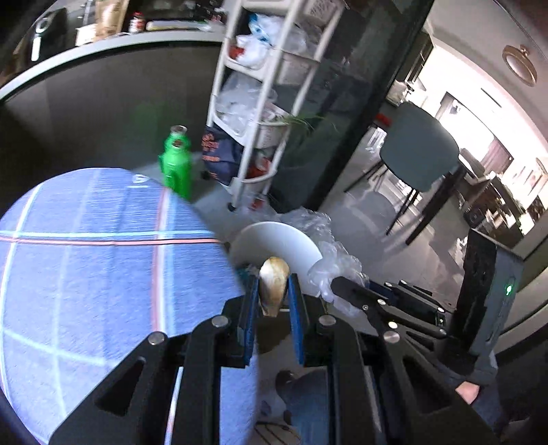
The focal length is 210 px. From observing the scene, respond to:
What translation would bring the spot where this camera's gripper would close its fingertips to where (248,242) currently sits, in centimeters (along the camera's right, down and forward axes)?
(-5.8, -0.1, 33.4)

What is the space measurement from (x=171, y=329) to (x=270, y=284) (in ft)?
0.495

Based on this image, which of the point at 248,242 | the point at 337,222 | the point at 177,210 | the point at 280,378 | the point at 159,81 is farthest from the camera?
the point at 337,222

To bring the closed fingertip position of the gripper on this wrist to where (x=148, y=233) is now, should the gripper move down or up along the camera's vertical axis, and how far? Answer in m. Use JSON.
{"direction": "up", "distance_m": 0.026}

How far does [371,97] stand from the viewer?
1.850 feet

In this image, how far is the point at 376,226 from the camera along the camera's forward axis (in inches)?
58.23

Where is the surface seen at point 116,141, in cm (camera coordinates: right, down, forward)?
(-79.0, -42.9, 77.2)

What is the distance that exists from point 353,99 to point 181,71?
0.794m

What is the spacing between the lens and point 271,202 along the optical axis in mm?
1168

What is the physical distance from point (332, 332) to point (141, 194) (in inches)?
12.86

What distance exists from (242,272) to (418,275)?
143.6 centimetres

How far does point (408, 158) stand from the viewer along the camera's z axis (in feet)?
3.535

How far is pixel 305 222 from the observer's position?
93.2 centimetres

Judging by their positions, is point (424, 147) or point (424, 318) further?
point (424, 147)

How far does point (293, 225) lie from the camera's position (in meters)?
0.944

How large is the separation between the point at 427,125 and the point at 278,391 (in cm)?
146.3

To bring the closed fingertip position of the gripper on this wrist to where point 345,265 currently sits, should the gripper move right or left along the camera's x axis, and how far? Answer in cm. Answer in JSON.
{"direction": "right", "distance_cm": 6.5}

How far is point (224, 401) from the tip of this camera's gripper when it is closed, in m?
0.156

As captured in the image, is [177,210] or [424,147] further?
[424,147]

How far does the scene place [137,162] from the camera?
38.03 inches

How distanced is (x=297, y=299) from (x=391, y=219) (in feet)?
6.015

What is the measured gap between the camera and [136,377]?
0.148 ft

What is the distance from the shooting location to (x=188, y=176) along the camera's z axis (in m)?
0.853

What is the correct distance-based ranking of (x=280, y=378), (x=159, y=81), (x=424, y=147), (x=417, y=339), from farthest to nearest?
(x=424, y=147), (x=159, y=81), (x=280, y=378), (x=417, y=339)

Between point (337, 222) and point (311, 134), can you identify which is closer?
point (311, 134)

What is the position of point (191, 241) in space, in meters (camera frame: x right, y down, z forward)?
(-0.109, 0.018, 0.265)

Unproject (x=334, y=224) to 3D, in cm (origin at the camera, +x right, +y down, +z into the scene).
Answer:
(37.9, -2.0, 131.1)
